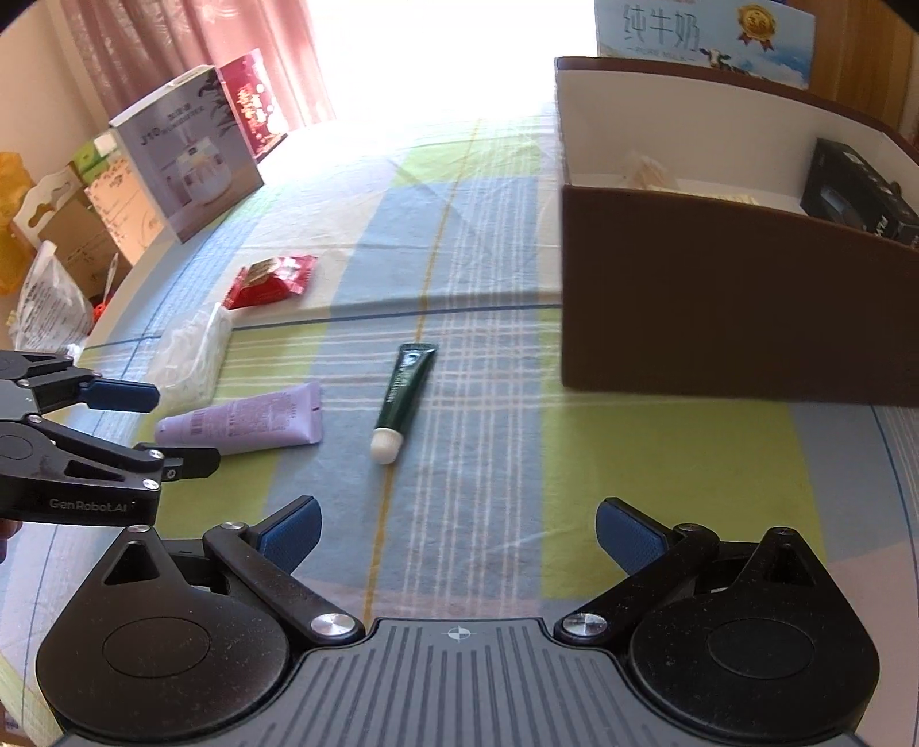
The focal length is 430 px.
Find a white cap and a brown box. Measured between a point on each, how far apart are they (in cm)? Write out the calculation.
White cap: pixel (387, 442), depth ≈ 21.6 cm
Brown box: pixel (684, 294), depth ≈ 15.5 cm
Offset in the image plane ≈ 14.3 cm
Depth offset = 21.6 - 15.5 = 6.1 cm
Straight-line distance = √(offset in the image plane² + depth offset²) = √(14.3² + 6.1²) = 15.5 cm
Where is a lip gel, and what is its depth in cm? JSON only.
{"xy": [416, 356], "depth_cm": 25.7}
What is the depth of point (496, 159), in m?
0.394
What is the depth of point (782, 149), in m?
0.260
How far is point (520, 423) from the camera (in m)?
0.223
